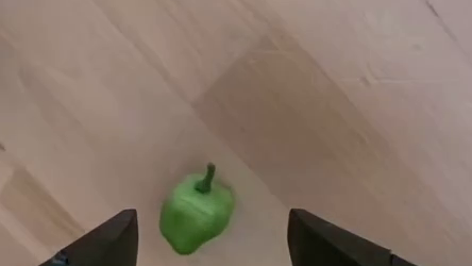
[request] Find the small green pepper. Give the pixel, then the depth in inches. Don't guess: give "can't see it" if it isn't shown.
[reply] <197, 210>, 5.6 in
